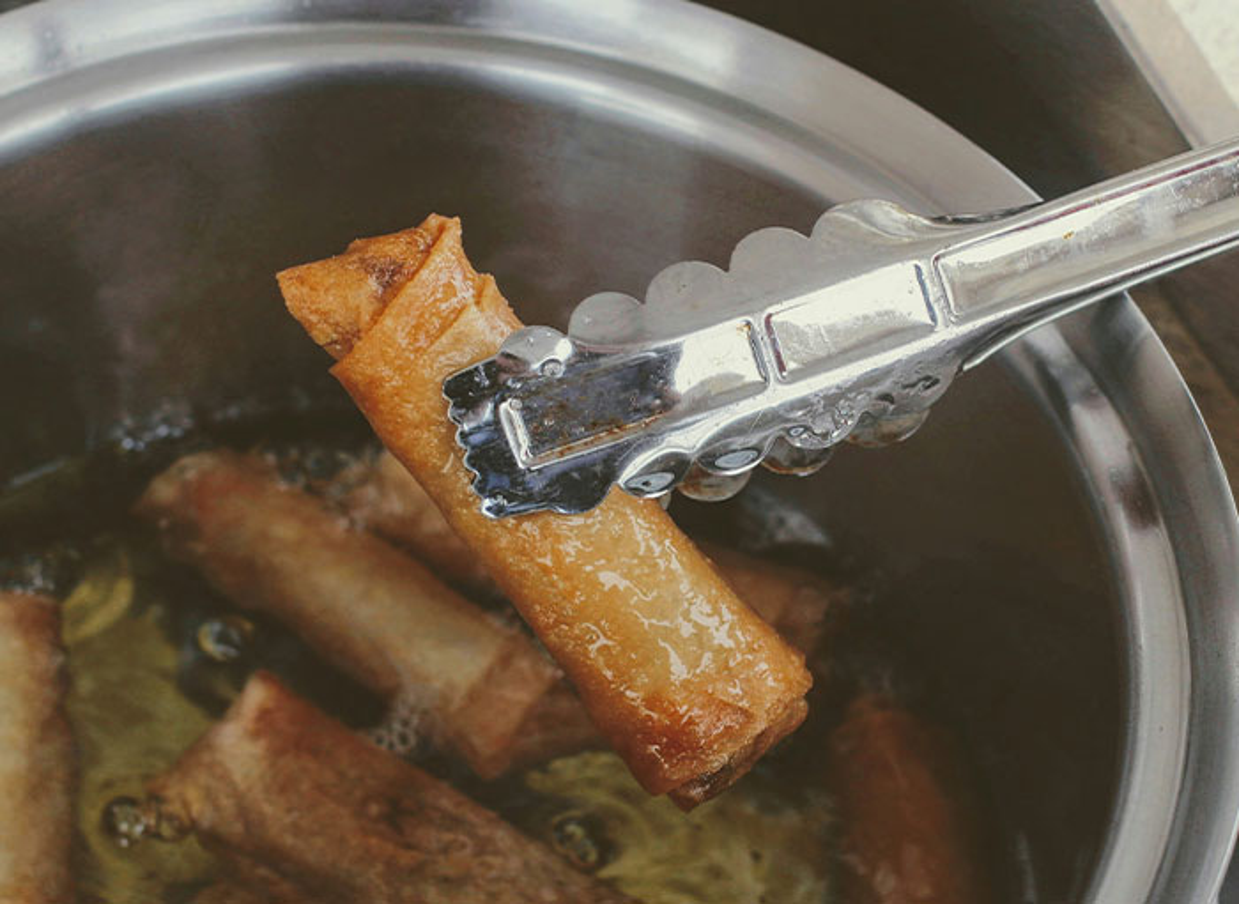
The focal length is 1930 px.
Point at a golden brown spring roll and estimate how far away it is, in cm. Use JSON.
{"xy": [546, 561], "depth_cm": 32.1}
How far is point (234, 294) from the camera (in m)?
0.42
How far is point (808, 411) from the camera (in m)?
0.31
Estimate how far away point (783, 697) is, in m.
0.33
